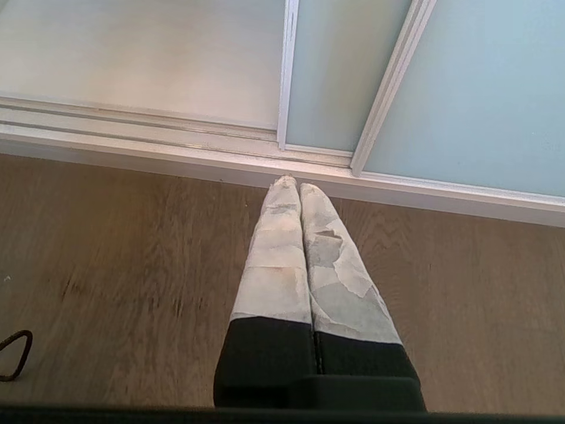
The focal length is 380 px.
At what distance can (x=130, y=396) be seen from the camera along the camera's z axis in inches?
24.95

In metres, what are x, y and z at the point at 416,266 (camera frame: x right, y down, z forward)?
(0.270, 0.110, 0.781)

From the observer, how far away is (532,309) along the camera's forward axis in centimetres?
76.2

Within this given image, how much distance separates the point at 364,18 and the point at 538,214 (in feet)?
1.915

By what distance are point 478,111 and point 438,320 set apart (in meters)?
0.391

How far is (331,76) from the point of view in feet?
1.949

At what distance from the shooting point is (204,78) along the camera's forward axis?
0.851 meters

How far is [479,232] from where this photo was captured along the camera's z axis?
2.704ft

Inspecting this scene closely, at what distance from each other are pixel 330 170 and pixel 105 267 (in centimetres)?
48.8

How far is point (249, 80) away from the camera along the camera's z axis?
856 mm

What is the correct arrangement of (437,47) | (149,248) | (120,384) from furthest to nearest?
(149,248) → (120,384) → (437,47)

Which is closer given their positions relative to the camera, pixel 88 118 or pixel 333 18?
pixel 333 18

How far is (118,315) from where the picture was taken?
691 mm

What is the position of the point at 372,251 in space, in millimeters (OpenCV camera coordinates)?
(182, 80, 787)

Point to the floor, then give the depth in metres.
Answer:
(118, 265), 0.732 metres

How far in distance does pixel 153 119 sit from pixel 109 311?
40.3 centimetres

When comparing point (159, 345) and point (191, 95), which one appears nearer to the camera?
point (159, 345)

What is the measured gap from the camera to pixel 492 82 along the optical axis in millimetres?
526
